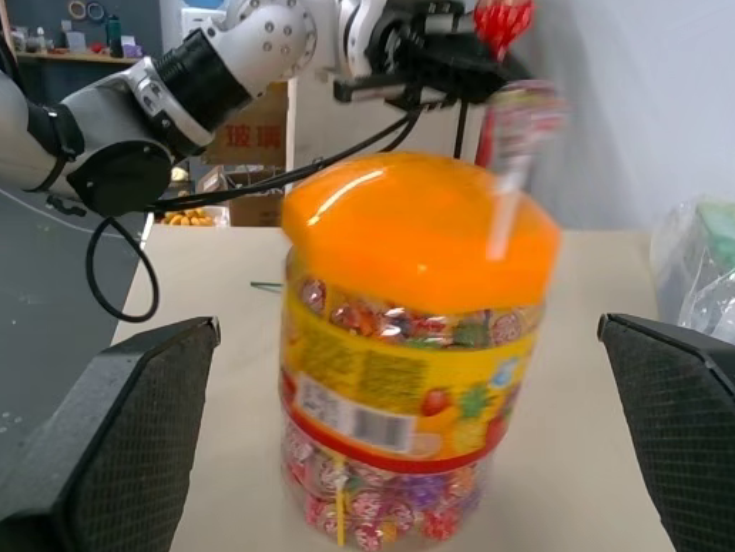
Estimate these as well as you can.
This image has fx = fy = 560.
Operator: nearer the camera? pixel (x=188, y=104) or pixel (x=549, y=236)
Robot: Pixel (x=549, y=236) is closer to the camera.
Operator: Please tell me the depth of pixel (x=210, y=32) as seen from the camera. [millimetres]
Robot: Approximately 375 mm.
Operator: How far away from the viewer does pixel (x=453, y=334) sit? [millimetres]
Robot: The camera is 223 mm from pixel (x=453, y=334).
